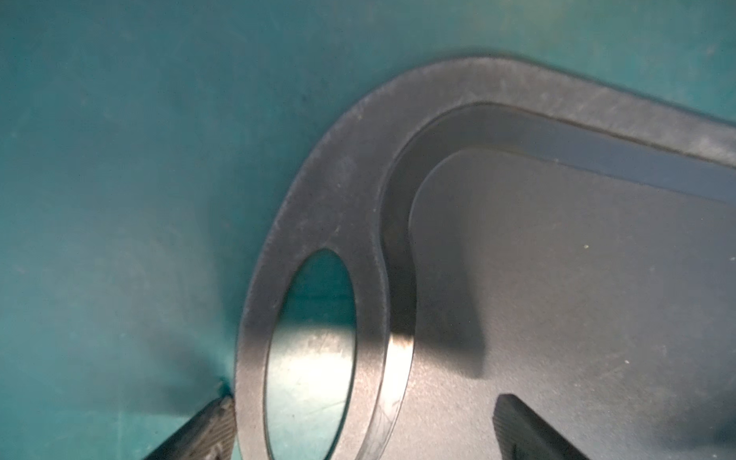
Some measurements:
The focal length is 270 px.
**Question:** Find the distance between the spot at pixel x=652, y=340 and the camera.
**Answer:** 10.9 cm

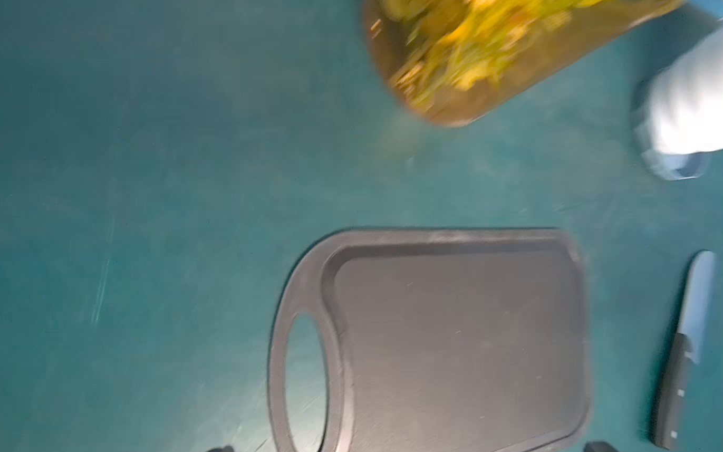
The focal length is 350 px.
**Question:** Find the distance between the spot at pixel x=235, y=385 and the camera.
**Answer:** 23.8 cm

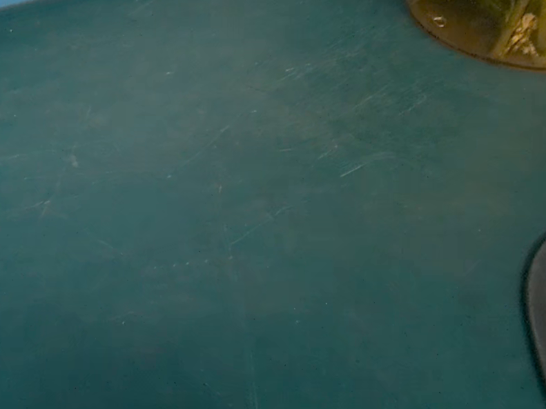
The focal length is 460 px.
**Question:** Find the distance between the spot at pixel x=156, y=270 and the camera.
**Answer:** 20.9 cm

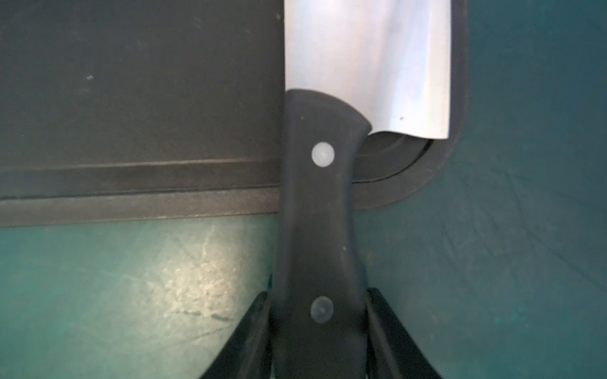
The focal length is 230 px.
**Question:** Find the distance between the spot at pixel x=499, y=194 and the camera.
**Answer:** 10.1 cm

